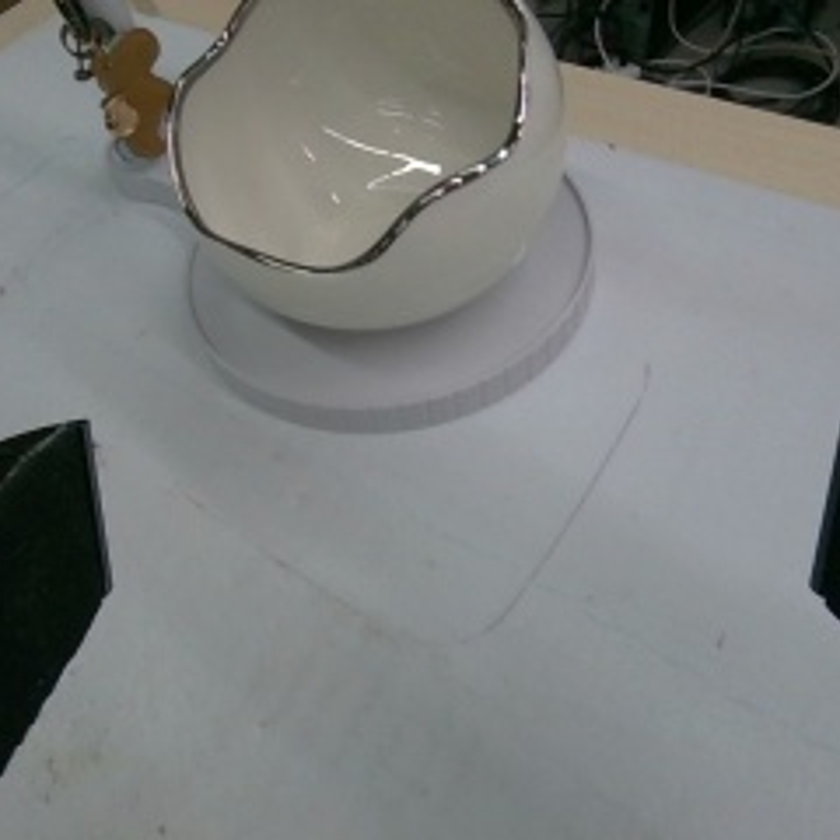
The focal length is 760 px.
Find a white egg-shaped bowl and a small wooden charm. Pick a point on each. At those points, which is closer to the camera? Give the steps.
White egg-shaped bowl: at (369, 110), depth ~ 29.8 cm
Small wooden charm: at (138, 92), depth ~ 33.7 cm
Compare the depths: 29.8 < 33.7
Closer to the camera: white egg-shaped bowl
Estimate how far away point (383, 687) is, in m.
0.224
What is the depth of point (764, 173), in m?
0.343
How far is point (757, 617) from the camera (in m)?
0.220
